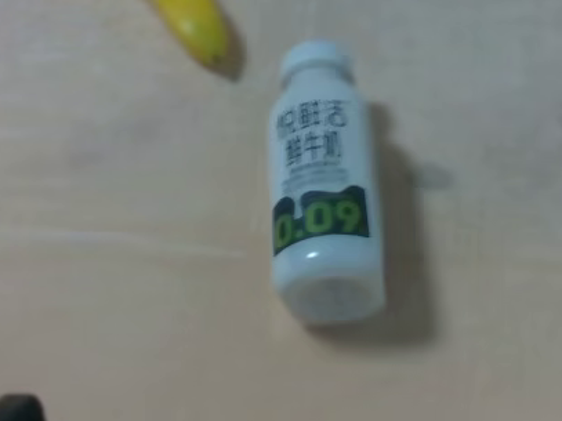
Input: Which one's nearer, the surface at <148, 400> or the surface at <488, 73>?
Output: The surface at <148, 400>
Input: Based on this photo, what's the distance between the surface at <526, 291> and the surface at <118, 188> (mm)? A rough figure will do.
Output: 226mm
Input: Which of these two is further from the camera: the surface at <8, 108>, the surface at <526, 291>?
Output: The surface at <8, 108>
